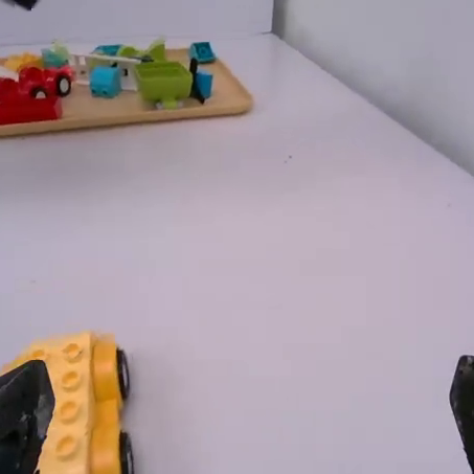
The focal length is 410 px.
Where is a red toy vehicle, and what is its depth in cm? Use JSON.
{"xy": [43, 83], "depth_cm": 51.8}
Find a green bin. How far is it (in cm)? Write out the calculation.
Pixel: (163, 81)
Edges: (138, 85), (191, 76)
Span in the image = √((191 - 138)² + (85 - 76)²) = 54 px
Real span ≈ 6.6 cm
Depth = focal length · real span / span in the image = 410 · 6.6 / 54 = 50.1 cm
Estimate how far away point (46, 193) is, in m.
0.380
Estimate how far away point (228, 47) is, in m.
0.777
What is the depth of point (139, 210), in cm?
36.5
